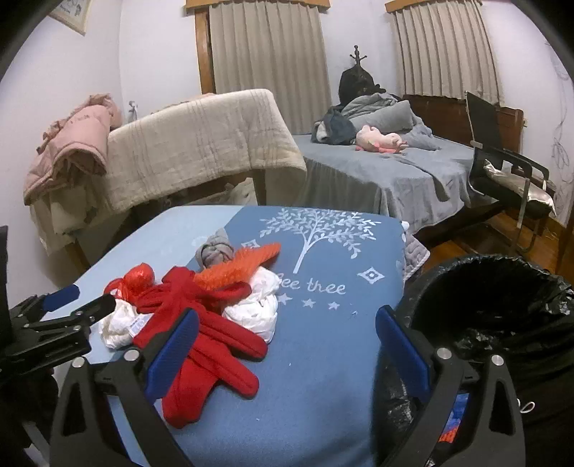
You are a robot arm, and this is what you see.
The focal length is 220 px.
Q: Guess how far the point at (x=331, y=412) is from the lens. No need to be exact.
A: approx. 130 millimeters
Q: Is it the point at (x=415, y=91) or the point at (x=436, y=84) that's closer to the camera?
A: the point at (x=436, y=84)
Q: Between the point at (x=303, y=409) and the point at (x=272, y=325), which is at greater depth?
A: the point at (x=272, y=325)
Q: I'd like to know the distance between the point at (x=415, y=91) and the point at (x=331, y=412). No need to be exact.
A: approx. 3288 millimeters
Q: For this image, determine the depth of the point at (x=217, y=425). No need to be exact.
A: approx. 126 millimeters
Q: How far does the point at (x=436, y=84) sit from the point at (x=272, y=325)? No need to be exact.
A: approx. 3080 millimeters
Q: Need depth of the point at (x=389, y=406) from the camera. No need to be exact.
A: approx. 110 millimeters
